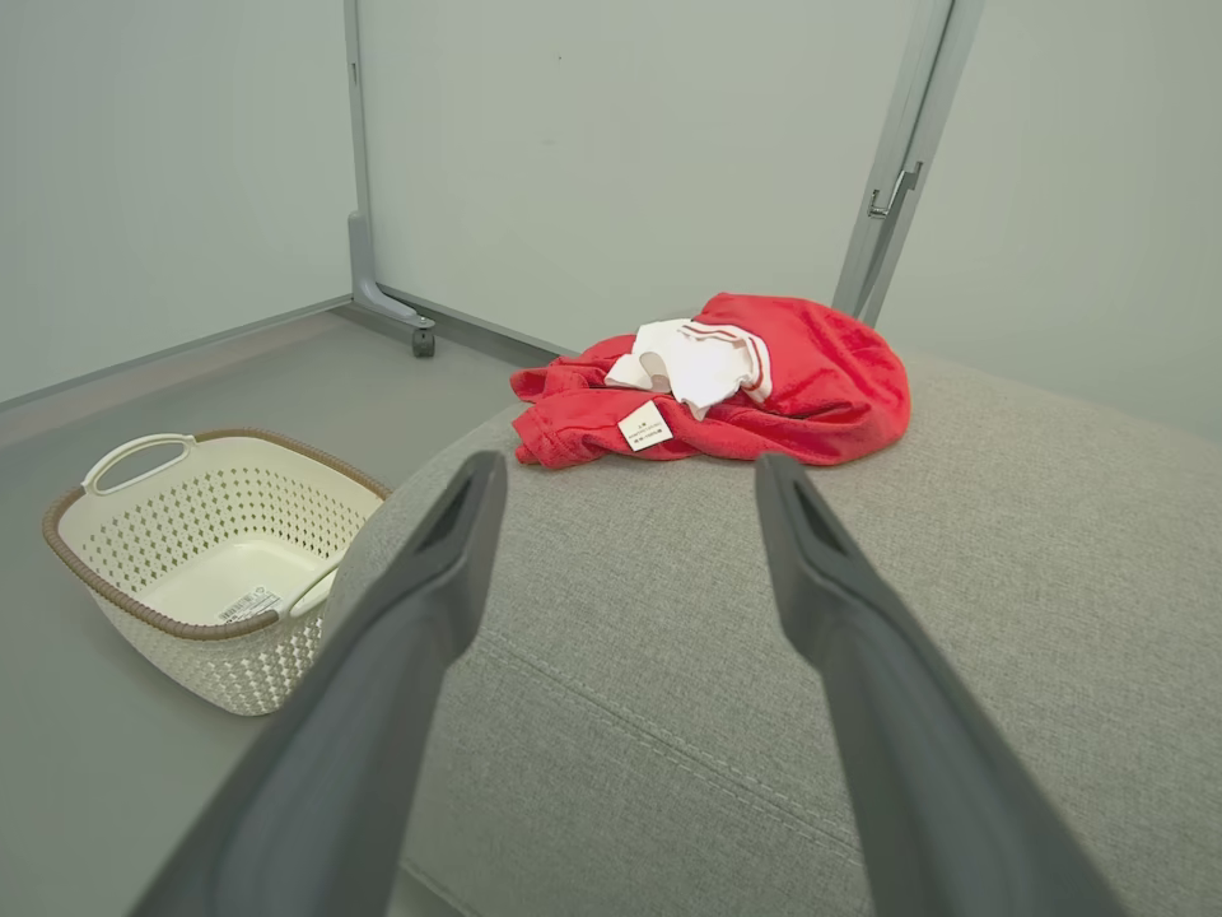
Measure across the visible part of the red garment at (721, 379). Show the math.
Physical size: about 27.6 cm
Endpoints: (511, 382), (906, 378)
Size in the image = sqrt((906 - 511)^2 + (382 - 378)^2) = 395 px
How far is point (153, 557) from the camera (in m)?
0.674
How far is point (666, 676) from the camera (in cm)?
26.9
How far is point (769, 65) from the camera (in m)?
0.751
